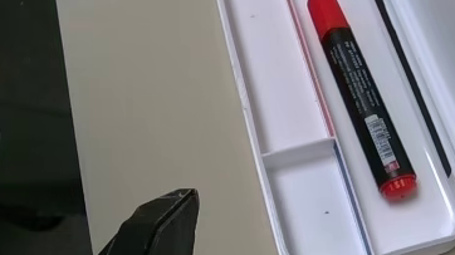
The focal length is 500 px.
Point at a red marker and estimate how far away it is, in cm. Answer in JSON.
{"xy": [361, 91], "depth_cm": 24.3}
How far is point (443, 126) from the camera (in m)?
0.236
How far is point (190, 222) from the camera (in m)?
0.117
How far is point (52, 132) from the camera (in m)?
0.450
